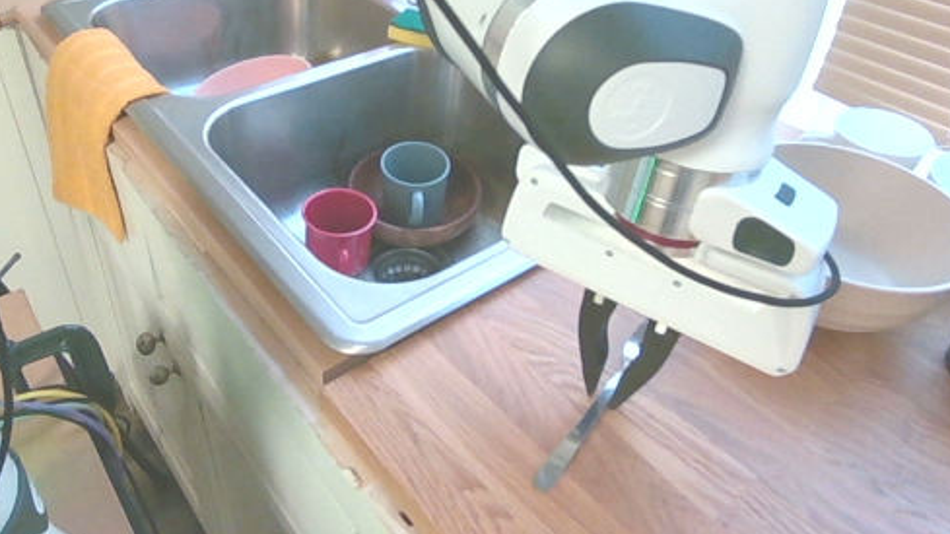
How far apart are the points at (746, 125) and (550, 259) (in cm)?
16.6
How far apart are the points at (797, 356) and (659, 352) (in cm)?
8.7
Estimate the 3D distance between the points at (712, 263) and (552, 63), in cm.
18.5
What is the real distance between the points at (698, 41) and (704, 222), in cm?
11.8
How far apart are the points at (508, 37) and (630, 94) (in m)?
0.062
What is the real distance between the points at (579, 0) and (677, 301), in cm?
22.2
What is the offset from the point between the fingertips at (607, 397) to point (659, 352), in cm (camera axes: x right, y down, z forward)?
1.6, -4.6, -5.7
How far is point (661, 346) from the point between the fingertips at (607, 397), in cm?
8.0
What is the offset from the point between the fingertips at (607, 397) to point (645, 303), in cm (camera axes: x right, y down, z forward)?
0.2, -8.0, -7.3
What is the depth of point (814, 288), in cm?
41.0
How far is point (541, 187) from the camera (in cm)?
50.0
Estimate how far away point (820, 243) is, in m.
0.399
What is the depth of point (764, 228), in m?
0.401
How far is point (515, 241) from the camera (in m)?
0.530
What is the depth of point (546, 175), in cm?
49.4
